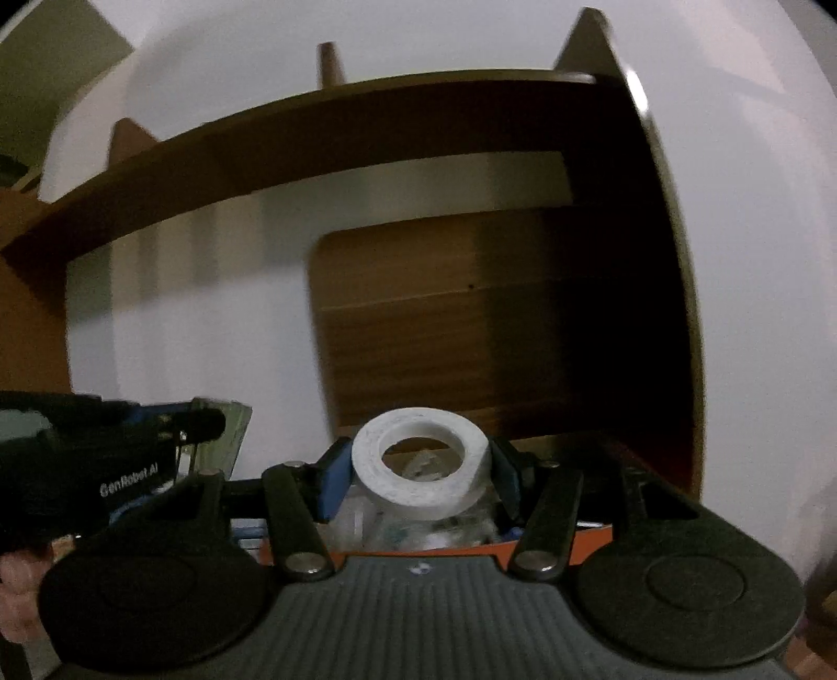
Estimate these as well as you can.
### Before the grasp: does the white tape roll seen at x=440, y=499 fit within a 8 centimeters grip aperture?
yes

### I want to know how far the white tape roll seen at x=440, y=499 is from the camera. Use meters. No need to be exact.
0.12 meters

